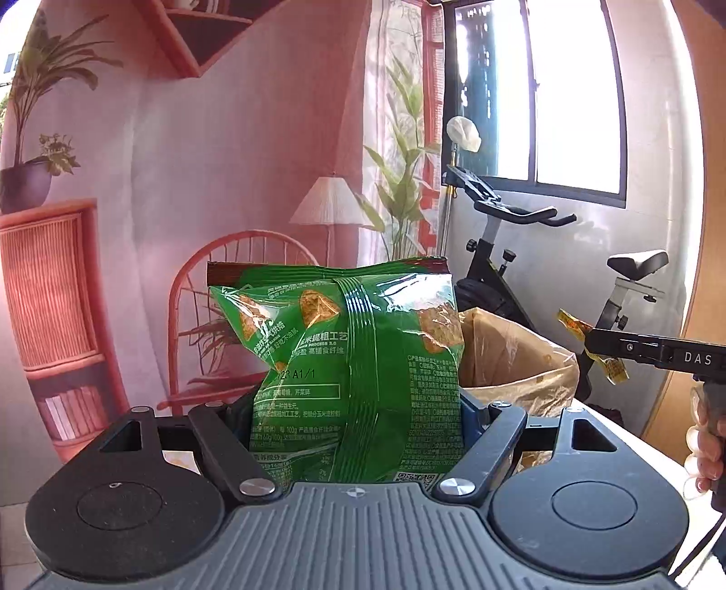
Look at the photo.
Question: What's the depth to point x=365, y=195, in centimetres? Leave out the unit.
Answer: 87.8

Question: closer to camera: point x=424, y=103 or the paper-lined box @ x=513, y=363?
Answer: paper-lined box @ x=513, y=363

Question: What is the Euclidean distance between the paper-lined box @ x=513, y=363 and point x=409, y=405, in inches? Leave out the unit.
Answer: 13.8

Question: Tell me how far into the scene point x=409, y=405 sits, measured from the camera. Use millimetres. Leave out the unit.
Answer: 100

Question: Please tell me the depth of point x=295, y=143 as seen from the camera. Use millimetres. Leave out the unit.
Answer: 693

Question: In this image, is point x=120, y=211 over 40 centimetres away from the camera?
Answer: yes

